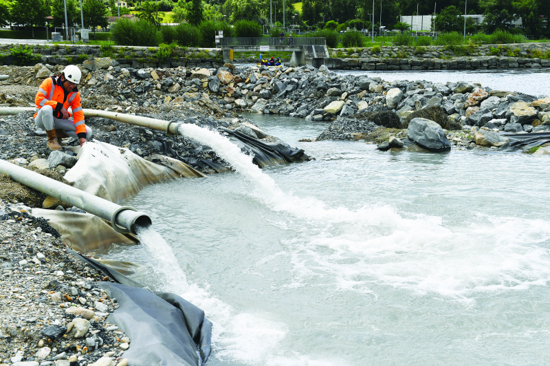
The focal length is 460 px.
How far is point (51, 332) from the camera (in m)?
3.213
